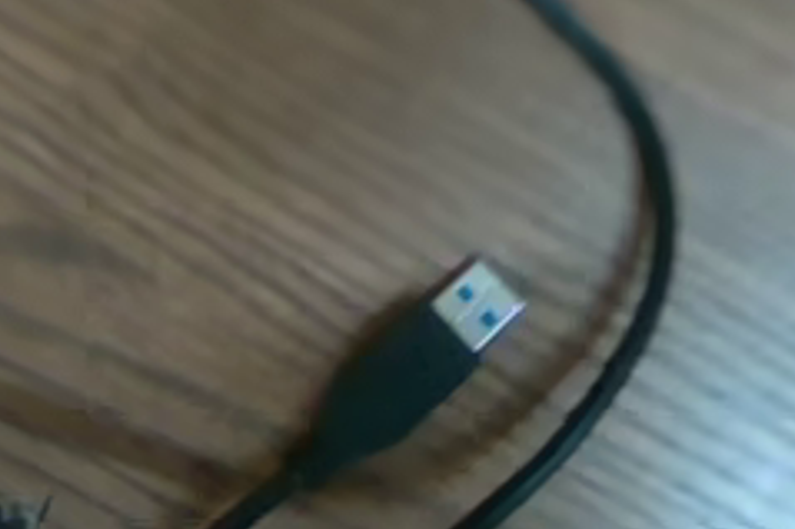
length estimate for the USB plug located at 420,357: 50 mm
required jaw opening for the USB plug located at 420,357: 17 mm
